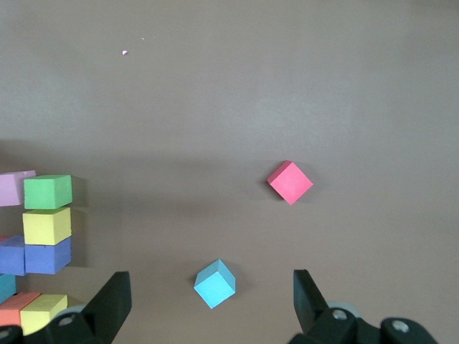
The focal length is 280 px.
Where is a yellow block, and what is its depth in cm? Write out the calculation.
Pixel: (46, 227)
Edge pixels: (46, 210), (49, 244)
Size in the image = √((49 - 46)² + (244 - 210)²) = 34 px
Real size ≈ 6.8 cm
Depth = focal length · real size / size in the image = 280 · 6.8 / 34 = 56.0 cm
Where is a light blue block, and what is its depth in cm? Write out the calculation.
Pixel: (216, 282)
Edge pixels: (200, 295), (230, 272)
Size in the image = √((230 - 200)² + (295 - 272)²) = 38 px
Real size ≈ 7.7 cm
Depth = focal length · real size / size in the image = 280 · 7.7 / 38 = 56.7 cm
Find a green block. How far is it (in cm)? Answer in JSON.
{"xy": [45, 191], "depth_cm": 52.3}
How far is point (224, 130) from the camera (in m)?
0.572
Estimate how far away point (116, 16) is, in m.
0.547
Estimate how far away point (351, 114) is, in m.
0.565
